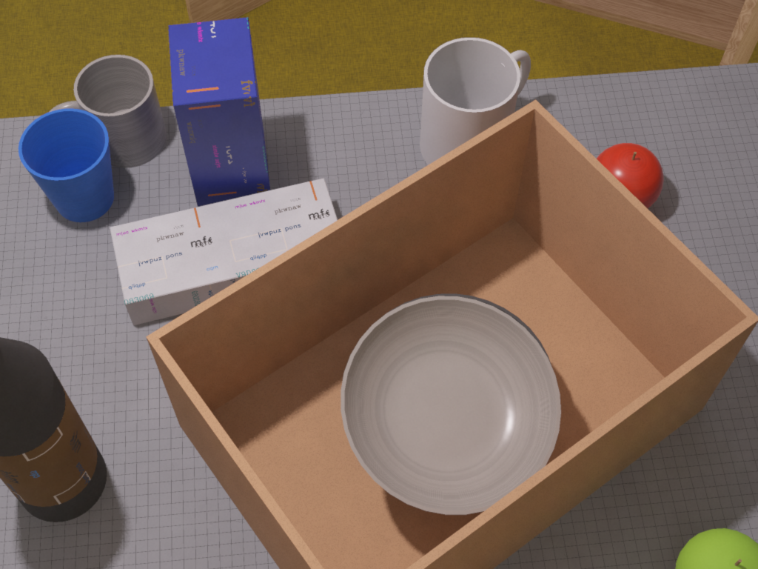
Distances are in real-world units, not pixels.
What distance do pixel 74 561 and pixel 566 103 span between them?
25.75 inches

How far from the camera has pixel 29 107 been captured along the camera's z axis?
1946 millimetres

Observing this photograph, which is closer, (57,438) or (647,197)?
(57,438)

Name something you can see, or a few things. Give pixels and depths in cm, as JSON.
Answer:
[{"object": "bowl", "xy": [450, 404], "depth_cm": 91.8}, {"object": "cup", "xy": [69, 155], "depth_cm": 108.6}]

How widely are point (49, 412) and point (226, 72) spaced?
33.5 cm

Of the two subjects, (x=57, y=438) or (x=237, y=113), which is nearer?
(x=57, y=438)

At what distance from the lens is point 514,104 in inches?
41.45

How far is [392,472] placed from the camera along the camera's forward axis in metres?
0.882

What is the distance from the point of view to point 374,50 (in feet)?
6.607

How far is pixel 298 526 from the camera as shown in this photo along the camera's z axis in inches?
36.80

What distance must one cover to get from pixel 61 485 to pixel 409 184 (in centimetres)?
36.3

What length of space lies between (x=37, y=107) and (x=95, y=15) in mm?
225

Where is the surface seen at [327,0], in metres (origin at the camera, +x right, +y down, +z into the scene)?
(-0.095, -0.524, 2.074)

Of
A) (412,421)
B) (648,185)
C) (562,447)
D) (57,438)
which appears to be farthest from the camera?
(648,185)

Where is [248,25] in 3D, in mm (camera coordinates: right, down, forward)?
(-115, -228, 990)

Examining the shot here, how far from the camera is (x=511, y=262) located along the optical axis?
1064 mm

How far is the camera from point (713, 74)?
3.884 ft

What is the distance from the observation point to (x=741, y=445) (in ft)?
3.202
